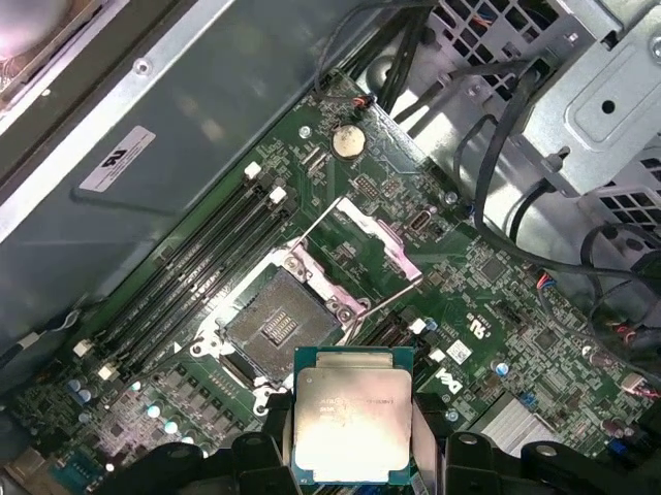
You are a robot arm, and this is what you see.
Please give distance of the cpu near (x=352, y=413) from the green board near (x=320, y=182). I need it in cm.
15.3
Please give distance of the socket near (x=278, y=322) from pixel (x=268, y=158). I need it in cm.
10.4
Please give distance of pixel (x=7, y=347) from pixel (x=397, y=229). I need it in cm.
22.3
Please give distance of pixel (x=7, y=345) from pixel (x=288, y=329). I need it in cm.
14.7
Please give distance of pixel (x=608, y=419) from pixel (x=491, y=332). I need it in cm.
10.0
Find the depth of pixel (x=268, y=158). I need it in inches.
10.1
